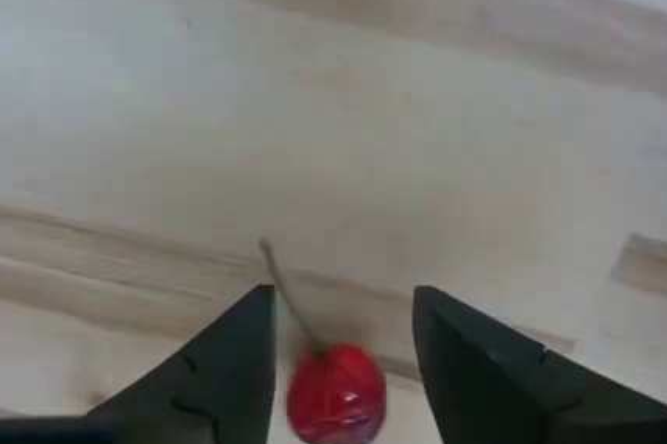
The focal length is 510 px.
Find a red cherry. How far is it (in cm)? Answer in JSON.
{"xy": [337, 394], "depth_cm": 11.0}
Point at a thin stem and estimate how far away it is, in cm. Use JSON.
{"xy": [320, 346], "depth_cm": 12.5}
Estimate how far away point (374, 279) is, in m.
0.119
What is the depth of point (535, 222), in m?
0.114
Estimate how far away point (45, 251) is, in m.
0.117
